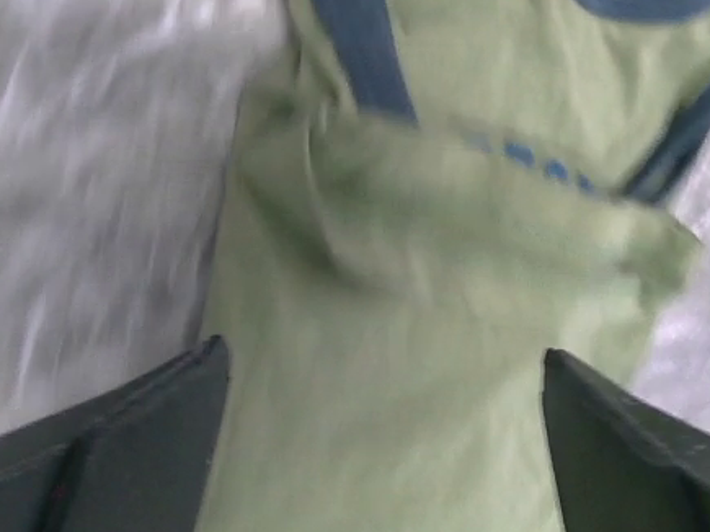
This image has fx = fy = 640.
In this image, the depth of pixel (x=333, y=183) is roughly 18.1 cm.
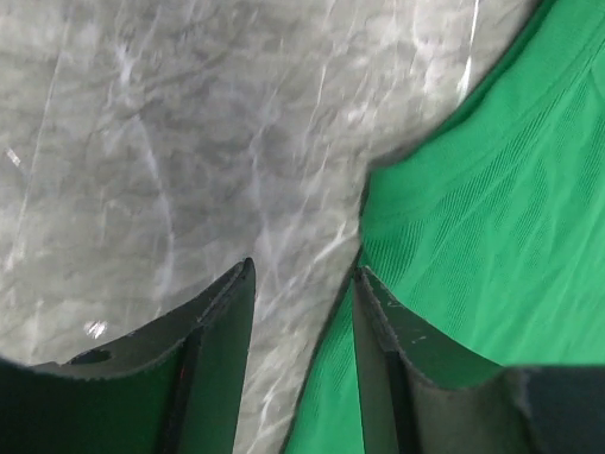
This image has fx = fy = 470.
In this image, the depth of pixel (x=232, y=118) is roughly 15.2 cm.
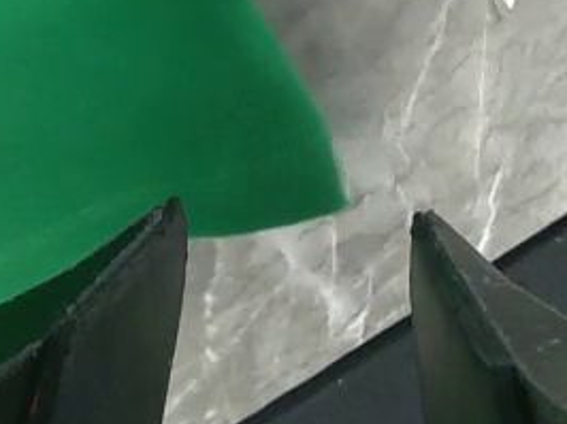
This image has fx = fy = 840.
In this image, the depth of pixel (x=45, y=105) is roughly 18.1 cm.
